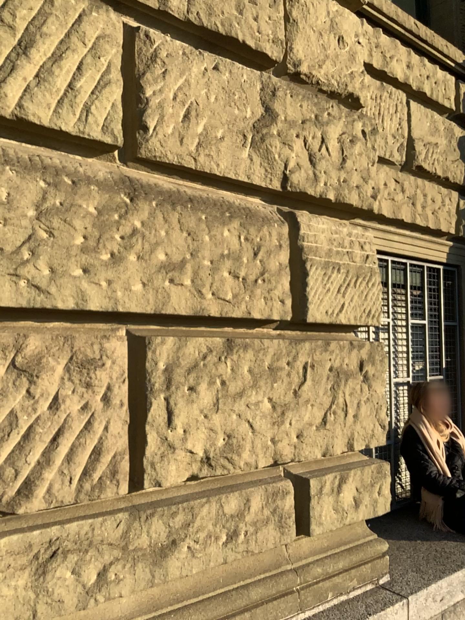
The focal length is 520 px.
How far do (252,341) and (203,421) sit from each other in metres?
0.32

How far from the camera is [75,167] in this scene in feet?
4.74

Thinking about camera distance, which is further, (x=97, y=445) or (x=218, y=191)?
(x=218, y=191)

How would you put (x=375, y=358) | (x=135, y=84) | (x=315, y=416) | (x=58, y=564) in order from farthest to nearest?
(x=375, y=358) → (x=315, y=416) → (x=135, y=84) → (x=58, y=564)

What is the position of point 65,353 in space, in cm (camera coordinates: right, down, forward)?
(-44, 13, 136)

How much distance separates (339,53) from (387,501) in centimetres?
196

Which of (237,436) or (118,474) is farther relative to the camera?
(237,436)

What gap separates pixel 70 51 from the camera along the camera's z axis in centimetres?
146

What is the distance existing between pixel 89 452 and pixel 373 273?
1414mm

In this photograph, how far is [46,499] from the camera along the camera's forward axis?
1299 mm

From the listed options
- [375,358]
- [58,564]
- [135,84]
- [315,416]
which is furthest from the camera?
[375,358]

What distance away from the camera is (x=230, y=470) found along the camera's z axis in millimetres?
1718

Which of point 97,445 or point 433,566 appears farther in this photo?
point 433,566

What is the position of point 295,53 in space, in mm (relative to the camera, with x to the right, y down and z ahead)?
(258, -1010, 2094)

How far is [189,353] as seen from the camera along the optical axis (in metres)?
1.62

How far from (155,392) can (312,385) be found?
67 centimetres

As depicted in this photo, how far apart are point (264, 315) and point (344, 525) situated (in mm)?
918

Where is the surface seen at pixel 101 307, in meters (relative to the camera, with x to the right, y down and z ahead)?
(-0.36, 0.01, 1.44)

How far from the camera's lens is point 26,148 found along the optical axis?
1399 mm

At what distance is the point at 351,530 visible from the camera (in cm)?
209

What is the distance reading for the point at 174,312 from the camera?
1594 mm

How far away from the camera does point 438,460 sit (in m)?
2.88

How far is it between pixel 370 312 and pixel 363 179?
63 cm
